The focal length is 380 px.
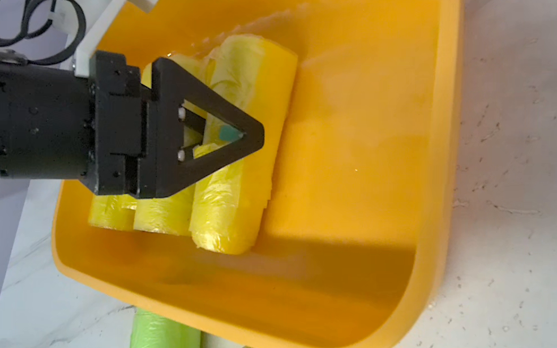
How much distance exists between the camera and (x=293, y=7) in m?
0.320

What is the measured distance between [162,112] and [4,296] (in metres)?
0.559

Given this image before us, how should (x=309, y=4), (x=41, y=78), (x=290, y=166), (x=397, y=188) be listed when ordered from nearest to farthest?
(x=41, y=78) → (x=397, y=188) → (x=290, y=166) → (x=309, y=4)

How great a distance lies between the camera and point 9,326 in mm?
544

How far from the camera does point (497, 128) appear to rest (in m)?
0.206

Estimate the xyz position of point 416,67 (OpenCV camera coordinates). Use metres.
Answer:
(0.087, -0.062, 0.242)

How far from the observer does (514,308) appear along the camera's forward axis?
181 mm

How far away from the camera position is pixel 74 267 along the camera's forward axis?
12.68 inches

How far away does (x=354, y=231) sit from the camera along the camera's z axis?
242mm

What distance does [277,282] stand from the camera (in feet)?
0.875

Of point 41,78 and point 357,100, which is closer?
point 41,78

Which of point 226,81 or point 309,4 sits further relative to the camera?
point 309,4

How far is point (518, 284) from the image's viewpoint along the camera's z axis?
182 millimetres

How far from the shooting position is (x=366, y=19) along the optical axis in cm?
27.5

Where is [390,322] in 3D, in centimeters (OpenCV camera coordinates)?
(4.4, 5.4, 14.6)

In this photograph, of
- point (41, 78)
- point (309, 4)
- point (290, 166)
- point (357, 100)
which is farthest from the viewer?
point (309, 4)

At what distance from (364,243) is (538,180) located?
0.097 m

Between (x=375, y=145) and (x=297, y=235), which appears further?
(x=297, y=235)

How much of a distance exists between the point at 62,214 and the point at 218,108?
0.222 metres

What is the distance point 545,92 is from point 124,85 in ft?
0.716

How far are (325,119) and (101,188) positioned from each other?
0.154m

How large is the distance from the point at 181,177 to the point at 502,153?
17.6 centimetres

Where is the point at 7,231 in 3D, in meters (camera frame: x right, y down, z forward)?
(-0.466, 0.093, 0.656)
